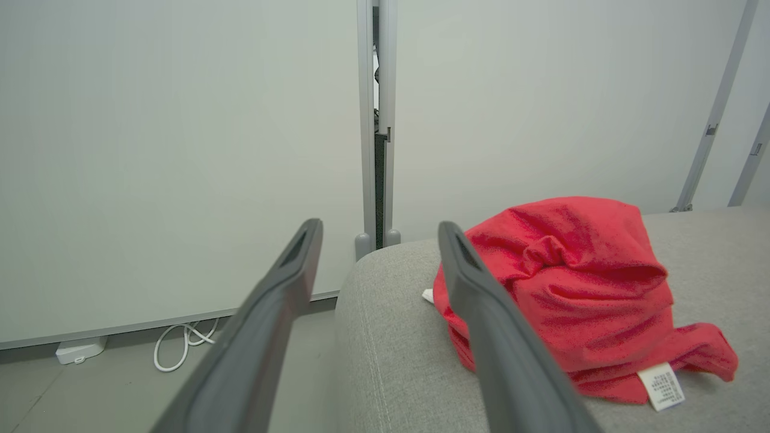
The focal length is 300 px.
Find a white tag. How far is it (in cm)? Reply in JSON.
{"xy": [660, 385], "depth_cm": 20.8}
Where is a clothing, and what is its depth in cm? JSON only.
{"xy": [571, 283], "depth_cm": 19.4}
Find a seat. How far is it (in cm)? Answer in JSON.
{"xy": [396, 361], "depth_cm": 28.1}
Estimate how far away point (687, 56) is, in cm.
75.7
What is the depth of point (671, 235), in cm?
44.3
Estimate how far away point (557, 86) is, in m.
0.71
